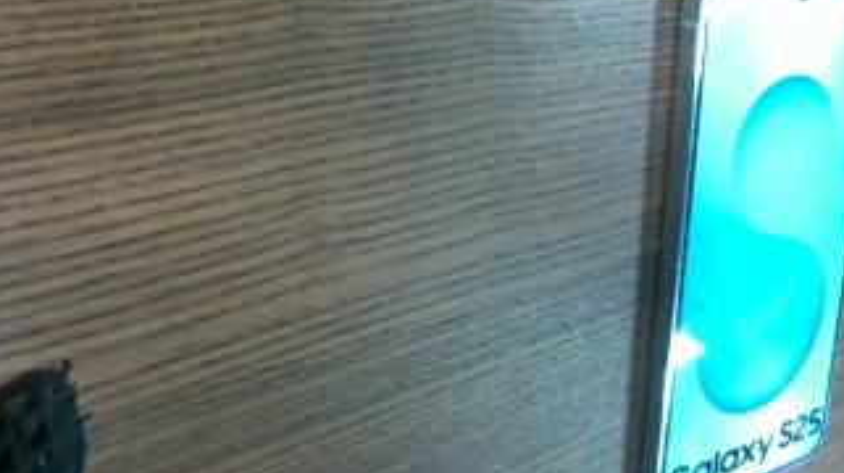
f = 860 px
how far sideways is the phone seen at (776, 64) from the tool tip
right 6.9 centimetres
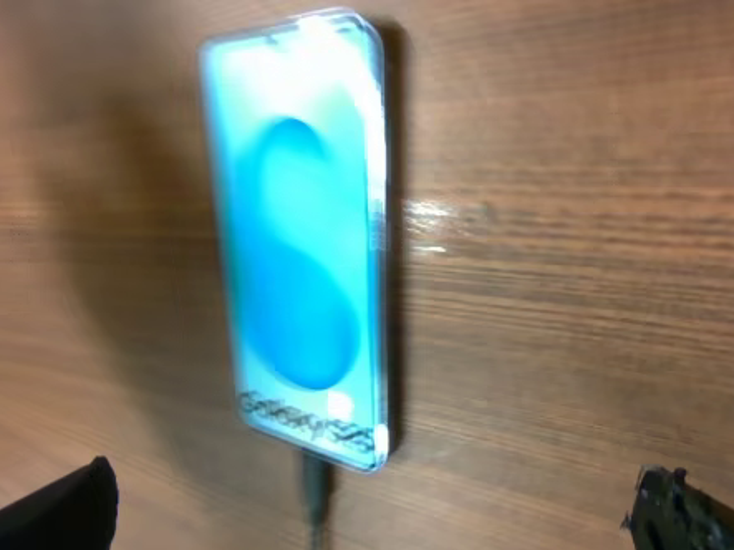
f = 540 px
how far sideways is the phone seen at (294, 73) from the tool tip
left 2.6 centimetres
